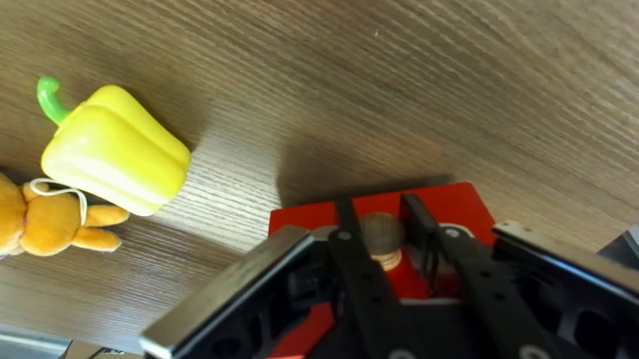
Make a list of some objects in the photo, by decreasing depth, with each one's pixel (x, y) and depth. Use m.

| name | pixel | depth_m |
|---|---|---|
| orange plush toy | [31, 222] | 0.196 |
| yellow toy bell pepper | [109, 147] | 0.163 |

